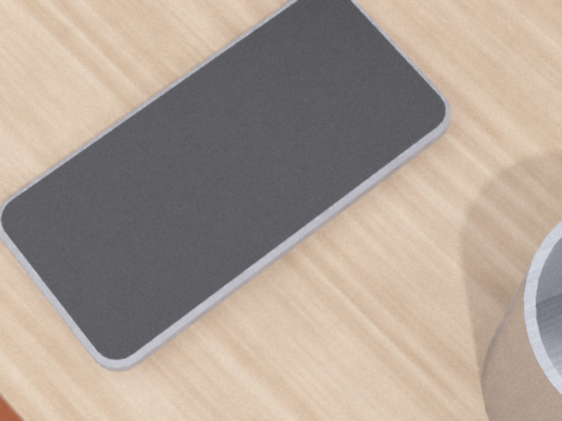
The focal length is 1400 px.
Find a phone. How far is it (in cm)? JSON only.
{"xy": [220, 176], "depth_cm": 45.0}
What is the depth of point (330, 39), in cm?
46.8
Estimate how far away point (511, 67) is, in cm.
47.4
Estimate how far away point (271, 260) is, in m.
0.442
